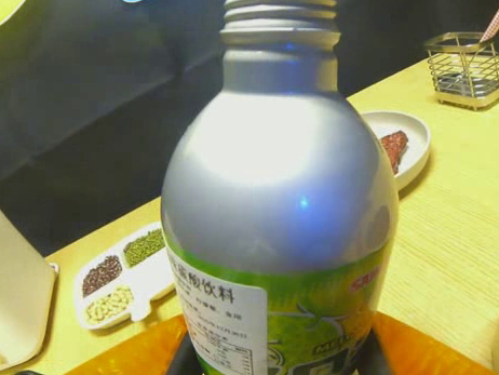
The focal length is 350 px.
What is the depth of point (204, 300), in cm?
8.4
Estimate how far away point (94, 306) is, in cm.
28.7
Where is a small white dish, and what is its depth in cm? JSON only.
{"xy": [387, 121], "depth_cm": 44.0}
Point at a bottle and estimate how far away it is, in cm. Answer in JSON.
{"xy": [282, 200], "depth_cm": 7.1}
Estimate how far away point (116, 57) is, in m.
0.511
